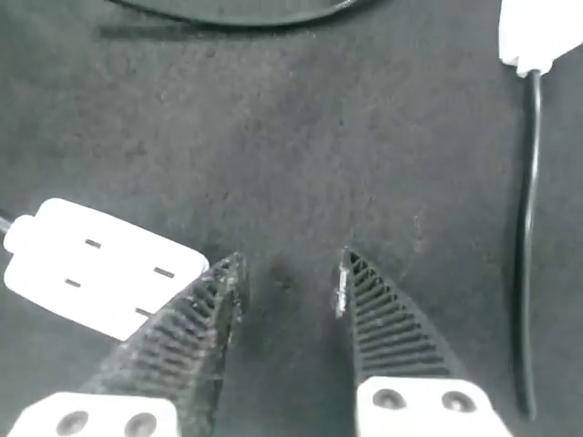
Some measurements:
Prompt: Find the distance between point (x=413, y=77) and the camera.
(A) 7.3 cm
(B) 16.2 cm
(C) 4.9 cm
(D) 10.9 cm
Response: (B)

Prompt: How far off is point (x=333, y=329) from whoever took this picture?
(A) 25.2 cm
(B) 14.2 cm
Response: (B)

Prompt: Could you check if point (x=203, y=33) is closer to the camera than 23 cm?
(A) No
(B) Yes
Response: (B)

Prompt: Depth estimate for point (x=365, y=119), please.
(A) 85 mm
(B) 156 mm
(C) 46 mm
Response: (B)

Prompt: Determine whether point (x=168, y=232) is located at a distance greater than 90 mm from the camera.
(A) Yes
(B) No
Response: (A)

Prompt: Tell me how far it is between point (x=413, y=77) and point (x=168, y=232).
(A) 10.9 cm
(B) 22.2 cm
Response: (A)

